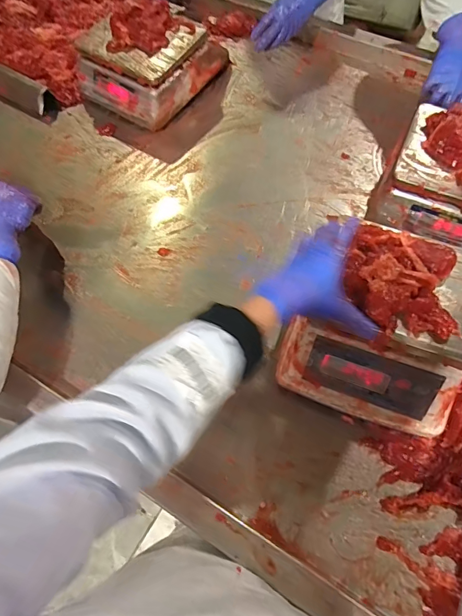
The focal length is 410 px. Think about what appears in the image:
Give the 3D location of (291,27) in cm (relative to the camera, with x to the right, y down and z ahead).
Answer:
(12.2, -57.1, 83.6)

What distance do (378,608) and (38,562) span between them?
0.437 metres

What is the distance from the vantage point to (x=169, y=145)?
863mm

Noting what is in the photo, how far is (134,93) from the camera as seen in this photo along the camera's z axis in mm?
832

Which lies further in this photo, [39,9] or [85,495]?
[39,9]

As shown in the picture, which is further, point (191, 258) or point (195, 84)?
point (195, 84)

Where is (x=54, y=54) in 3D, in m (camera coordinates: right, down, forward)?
(-0.397, -0.570, 0.923)

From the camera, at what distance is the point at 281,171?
81.8 cm

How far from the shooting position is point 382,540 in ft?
1.711

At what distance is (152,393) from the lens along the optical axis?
1.092ft

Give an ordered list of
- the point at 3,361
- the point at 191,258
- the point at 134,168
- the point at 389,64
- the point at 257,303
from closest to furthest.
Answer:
the point at 257,303, the point at 3,361, the point at 191,258, the point at 134,168, the point at 389,64

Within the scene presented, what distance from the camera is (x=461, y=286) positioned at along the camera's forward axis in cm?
52.8

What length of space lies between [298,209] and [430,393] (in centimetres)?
41.2

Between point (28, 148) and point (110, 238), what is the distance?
0.964ft

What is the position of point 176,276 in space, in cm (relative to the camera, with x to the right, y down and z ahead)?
(-9.5, -5.6, 72.4)

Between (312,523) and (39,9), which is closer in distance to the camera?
(312,523)

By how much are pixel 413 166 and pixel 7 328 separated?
0.654 m

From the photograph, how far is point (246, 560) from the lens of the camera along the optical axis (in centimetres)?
48.1

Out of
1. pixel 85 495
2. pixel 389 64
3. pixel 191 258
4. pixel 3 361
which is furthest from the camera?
pixel 389 64

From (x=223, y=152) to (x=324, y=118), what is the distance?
8.99 inches

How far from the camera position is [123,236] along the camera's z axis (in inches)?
30.14

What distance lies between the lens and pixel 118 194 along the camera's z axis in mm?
801

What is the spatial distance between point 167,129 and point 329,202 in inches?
14.94
